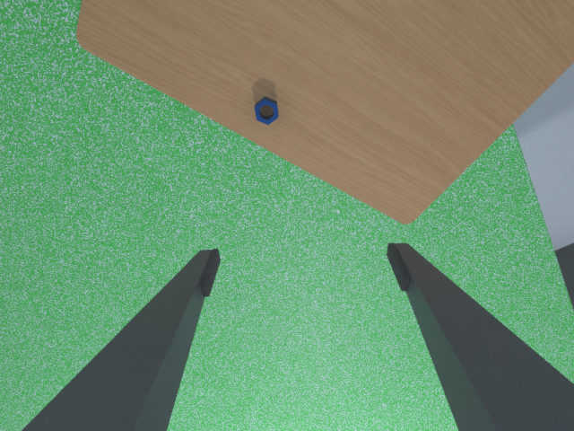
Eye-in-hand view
Judging by eye, the nut at (264, 118) is 10.7 in from the camera.
The distance of point (110, 299) from point (488, 391) is about 17.8 in.
The depth of point (529, 296) is 16.6 in.
The actual distance between the nut at (264, 118) and point (96, 10) is close to 5.7 in.
The camera's distance to point (96, 10) comes out to 9.2 in.
